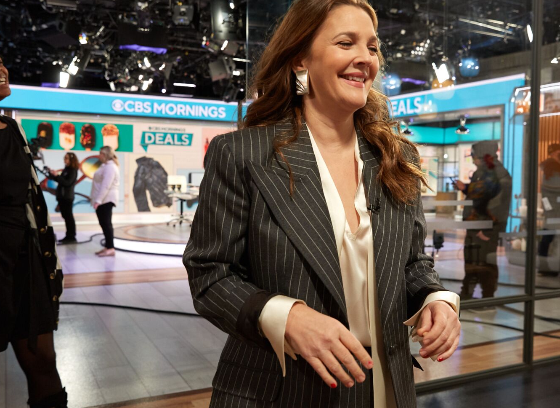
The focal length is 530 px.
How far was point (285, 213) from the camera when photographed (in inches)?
42.8

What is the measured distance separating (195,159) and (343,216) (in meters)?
11.2

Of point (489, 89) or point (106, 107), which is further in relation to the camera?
point (106, 107)

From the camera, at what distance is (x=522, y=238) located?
12.5ft

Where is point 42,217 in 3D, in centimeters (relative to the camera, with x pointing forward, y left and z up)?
(219, 94, -5)

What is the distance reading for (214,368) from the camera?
3.71m

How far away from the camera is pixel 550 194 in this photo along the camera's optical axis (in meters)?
3.93

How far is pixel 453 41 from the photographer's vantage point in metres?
3.63

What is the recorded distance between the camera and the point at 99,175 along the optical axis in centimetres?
878

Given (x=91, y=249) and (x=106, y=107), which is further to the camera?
(x=106, y=107)

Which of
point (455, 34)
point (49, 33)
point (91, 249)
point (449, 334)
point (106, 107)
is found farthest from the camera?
point (106, 107)

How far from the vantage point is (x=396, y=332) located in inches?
45.2

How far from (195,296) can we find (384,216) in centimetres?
44

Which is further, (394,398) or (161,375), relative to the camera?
(161,375)

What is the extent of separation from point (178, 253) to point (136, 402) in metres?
6.39

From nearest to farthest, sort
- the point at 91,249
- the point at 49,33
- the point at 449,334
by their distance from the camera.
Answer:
the point at 449,334 → the point at 49,33 → the point at 91,249

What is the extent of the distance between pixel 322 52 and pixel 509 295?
3.17 meters

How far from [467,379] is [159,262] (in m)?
5.91

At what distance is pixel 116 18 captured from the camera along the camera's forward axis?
8.86 meters

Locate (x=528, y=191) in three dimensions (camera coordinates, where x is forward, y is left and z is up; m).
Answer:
(3.80, -1.82, 0.09)

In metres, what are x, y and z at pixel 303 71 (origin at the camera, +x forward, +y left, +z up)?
(1.24, -0.05, 0.31)

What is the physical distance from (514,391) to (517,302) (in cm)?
65

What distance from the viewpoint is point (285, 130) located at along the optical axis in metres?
1.21
